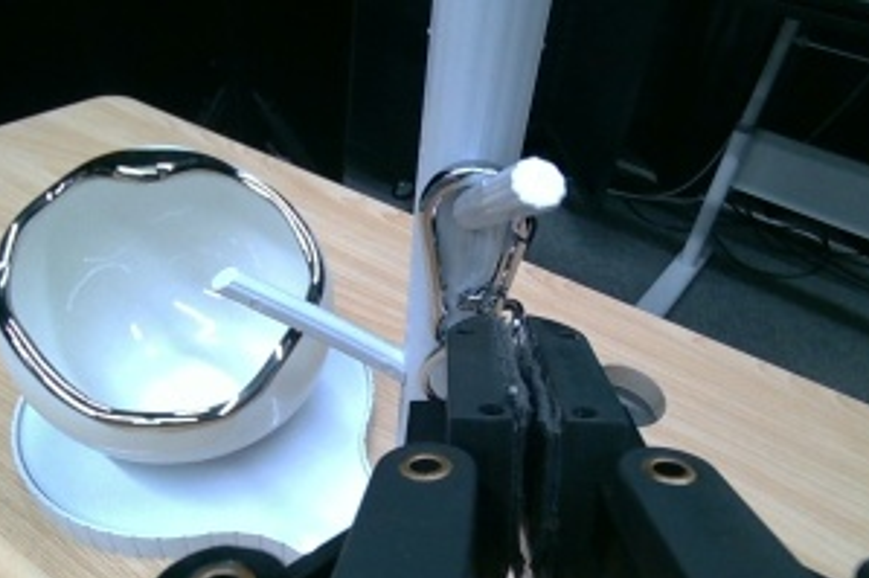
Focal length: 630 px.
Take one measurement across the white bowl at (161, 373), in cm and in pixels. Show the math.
Actual size ≈ 12.3 cm
Edges: (143, 458), (173, 149)
Apparent size = sqrt((173 - 143)^2 + (458 - 149)^2) = 310 px
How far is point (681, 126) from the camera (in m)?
1.790
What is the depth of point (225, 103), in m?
1.415
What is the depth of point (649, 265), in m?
1.640
